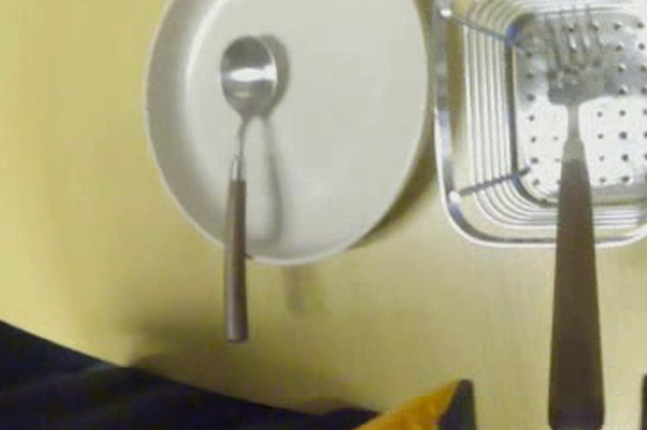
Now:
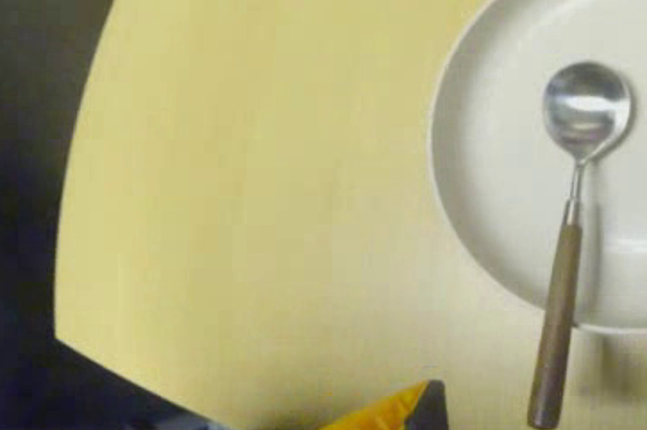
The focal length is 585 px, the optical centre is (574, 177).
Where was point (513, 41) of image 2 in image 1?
[200, 23]
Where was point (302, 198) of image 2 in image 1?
[104, 172]
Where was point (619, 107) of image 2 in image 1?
[268, 74]
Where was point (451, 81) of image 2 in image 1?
[160, 71]
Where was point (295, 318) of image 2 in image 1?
[121, 267]
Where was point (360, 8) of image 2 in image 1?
[116, 3]
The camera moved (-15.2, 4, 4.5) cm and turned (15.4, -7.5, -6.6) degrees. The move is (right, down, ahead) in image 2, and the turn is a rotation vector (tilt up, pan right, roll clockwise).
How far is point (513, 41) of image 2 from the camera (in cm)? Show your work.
Match in image 1: (200, 23)
Lens distortion: too large to triangulate
Estimated depth ≈ 31.5 cm
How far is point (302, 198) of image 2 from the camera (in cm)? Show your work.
Match in image 1: (104, 172)
Lens distortion: too large to triangulate
Estimated depth ≈ 34.9 cm
